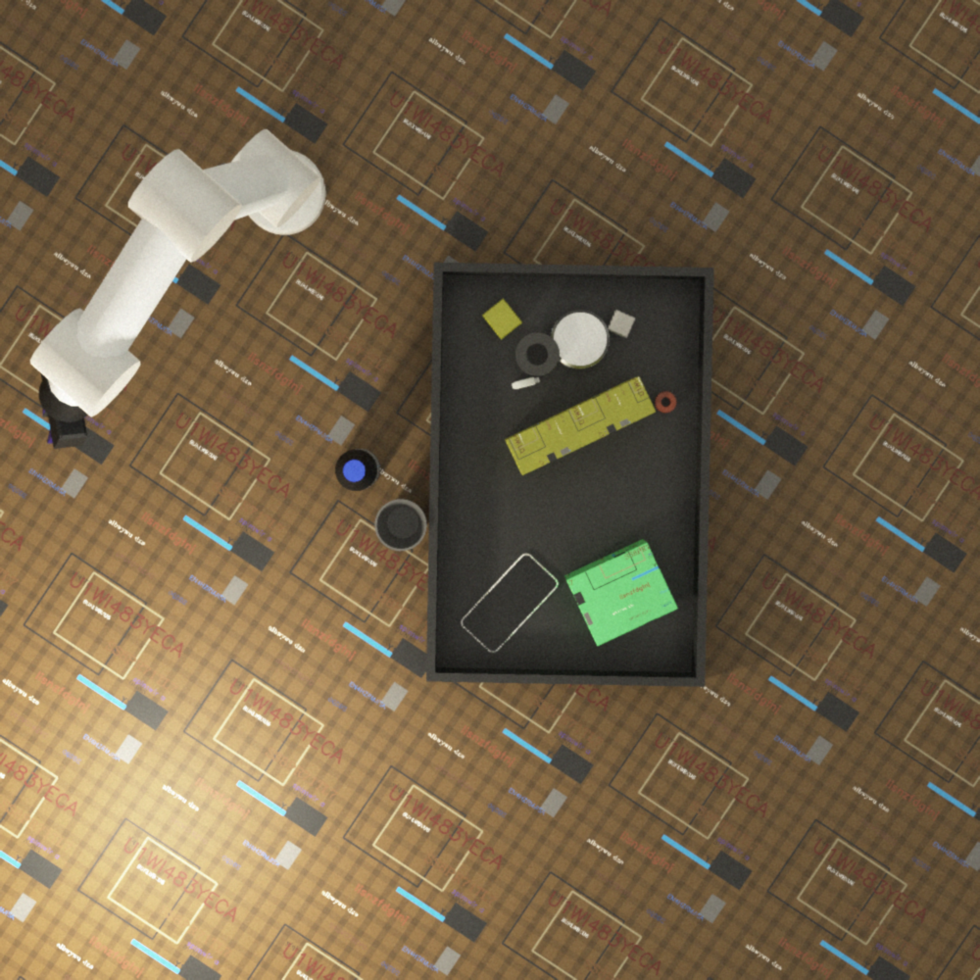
Operator: What's the camera's distance to the point at (232, 235)? Roughly is fine. Tell me briefly.
Robot: The camera is 10 ft from the point at (232, 235).
Operator: Determine whether the box at (580, 425) is positioned at a distance of less than 5 ft from the camera. Write 1 for yes and 0 for no.
Robot: 0
Operator: From this vantage point, how far off is the bottle at (358, 469)? Roughly is fine. Tell me briefly.
Robot: Roughly 10 ft from the viewpoint.
